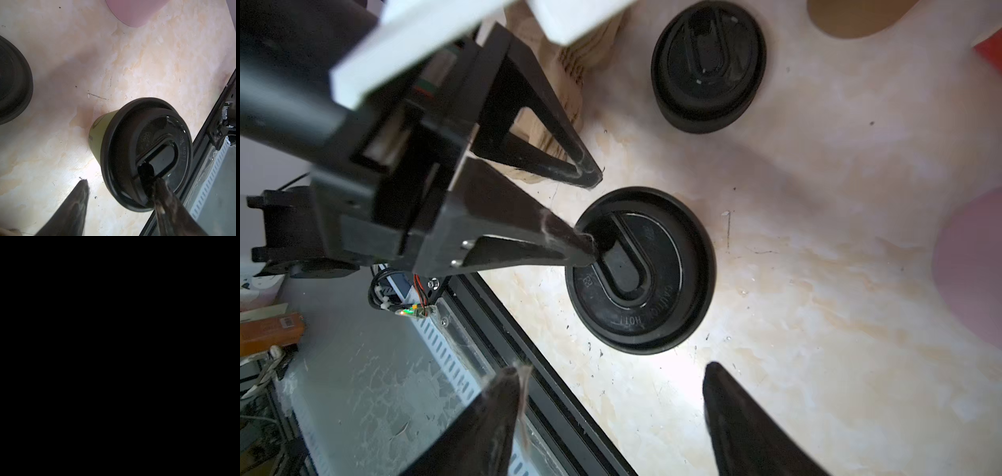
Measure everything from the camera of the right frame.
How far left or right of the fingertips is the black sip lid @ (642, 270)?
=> right 1.8 cm
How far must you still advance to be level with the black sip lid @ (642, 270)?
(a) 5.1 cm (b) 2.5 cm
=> (a) 5.1 cm
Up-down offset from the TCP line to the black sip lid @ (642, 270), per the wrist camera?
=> up 0.7 cm
